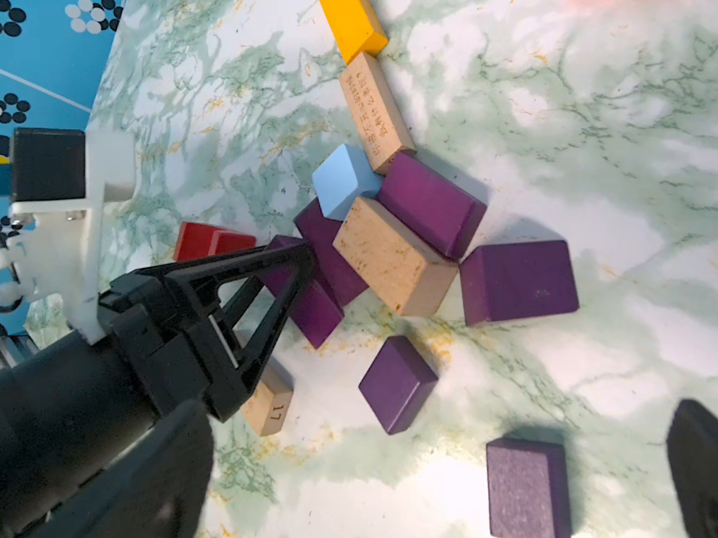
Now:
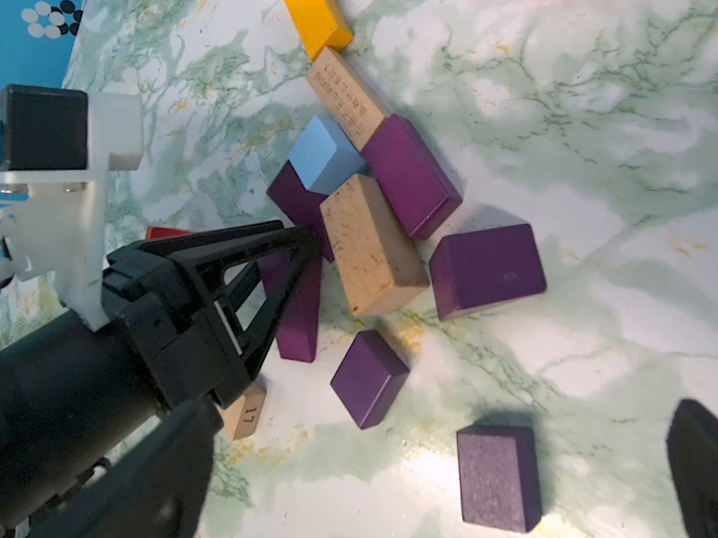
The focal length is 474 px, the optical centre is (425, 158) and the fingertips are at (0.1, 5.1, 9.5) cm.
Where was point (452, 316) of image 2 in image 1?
[481, 326]
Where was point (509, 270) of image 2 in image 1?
[541, 286]
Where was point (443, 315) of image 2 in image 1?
[472, 325]
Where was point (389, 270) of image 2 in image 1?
[413, 280]
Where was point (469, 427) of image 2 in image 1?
[498, 439]
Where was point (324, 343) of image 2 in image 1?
[351, 346]
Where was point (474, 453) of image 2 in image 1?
[504, 467]
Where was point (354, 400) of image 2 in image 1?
[382, 404]
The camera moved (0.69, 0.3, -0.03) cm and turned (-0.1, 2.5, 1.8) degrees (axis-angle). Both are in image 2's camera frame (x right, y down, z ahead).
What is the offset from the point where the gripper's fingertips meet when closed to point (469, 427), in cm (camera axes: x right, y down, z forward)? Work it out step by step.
Same point in image 1: (498, 439)
Lens distortion: small
Corrected for the turn = (498, 439) rotated by (0.1, -2.5, -1.8) degrees = (486, 434)
Parallax in x = 486 - 469 = 17 px
Pixels from centre = 486 - 425 = 61 px
Depth = (focal length × move right - pixels from centre × move ahead) / parallax = (474 × 0.69 - 61 × (-0.03)) / 17 = (327.06 - (-1.83)) / 17 = 328.89 / 17 = 19.3 cm
Right of the camera ≈ 1.8 cm
Down from the camera ≈ 10.2 cm
From the fingertips = (right, down, depth) - fingertips = (1.8, 10.2, 19.3) - (0.1, 5.1, 9.5) = (1.7, 5.1, 9.8) cm
Between the fingers? no
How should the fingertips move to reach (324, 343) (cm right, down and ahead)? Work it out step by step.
Same point in image 1: (351, 346)
Lens distortion: small
Corrected for the turn = (351, 346) rotated by (0.1, -2.5, -1.8) degrees = (336, 349)
Parallax in x = 336 - 324 = 12 px
Pixels from centre = 336 - 425 = -89 px
Depth = (focal length × move right - pixels from centre × move ahead) / parallax = (474 × 0.69 - (-89) × (-0.03)) / 12 = (327.06 - 2.67) / 12 = 324.39 / 12 = 27.0 cm
Right of the camera ≈ -5.8 cm
Down from the camera ≈ 9.9 cm
From the fingertips = (right, down, depth) - fingertips = (-5.8, 9.9, 27.0) - (0.1, 5.1, 9.5) = (-5.9, 4.8, 17.5) cm
Between the fingers? no
